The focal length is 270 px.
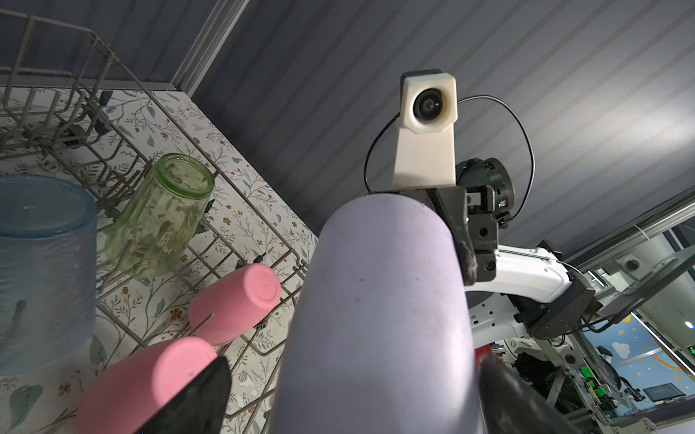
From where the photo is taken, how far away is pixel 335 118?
69.6cm

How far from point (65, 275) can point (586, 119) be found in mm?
865

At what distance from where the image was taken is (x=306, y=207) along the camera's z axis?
2.635ft

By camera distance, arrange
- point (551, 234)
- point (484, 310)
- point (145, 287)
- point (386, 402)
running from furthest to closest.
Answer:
point (551, 234) > point (484, 310) > point (145, 287) > point (386, 402)

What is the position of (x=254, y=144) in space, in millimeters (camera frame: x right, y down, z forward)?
(-260, -191, 768)

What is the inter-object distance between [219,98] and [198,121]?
0.103 meters

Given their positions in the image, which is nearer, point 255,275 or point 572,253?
point 255,275

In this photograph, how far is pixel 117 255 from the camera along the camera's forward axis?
325 millimetres

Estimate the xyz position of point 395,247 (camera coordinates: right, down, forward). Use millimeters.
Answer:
(18, 11, 100)

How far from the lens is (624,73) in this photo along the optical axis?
542 mm

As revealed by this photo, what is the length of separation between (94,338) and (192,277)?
0.136 meters

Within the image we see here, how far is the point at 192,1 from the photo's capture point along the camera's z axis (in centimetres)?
57.3

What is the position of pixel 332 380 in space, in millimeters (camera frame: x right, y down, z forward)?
(-4, 43, 77)

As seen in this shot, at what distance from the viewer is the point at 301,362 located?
0.084m

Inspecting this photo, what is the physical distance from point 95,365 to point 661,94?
3.385 ft

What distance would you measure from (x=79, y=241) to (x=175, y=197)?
0.307 ft

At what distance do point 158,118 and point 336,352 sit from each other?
684 millimetres

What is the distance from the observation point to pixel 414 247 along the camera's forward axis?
0.101 m

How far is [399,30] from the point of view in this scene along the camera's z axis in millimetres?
598

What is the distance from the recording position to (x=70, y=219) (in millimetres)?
205

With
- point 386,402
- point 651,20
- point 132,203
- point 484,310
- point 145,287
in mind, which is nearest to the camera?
point 386,402

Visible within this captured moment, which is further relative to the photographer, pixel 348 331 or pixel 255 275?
pixel 255 275

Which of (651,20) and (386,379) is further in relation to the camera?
(651,20)
